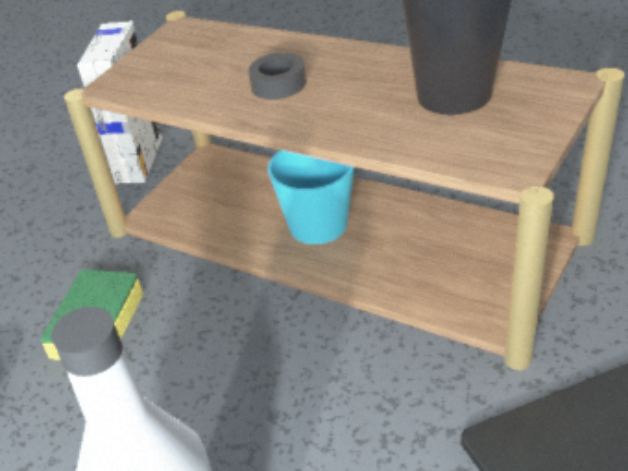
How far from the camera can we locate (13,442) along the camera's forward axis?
0.692 metres

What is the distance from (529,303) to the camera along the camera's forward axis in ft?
2.164

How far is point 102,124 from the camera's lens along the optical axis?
92.9 cm

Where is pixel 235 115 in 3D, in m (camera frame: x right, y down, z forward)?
(-0.071, -0.107, 0.734)

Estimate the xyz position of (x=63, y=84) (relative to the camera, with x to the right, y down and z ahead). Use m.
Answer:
(-0.374, -0.227, 1.198)

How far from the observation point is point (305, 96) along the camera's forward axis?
0.744m

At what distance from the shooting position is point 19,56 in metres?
1.288

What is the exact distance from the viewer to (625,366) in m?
0.689

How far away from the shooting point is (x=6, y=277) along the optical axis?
86.8cm

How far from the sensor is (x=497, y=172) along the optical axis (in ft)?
2.069

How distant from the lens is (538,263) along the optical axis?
0.633 metres

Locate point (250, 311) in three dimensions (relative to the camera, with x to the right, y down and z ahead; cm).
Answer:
(-6.3, 7.4, 79.3)
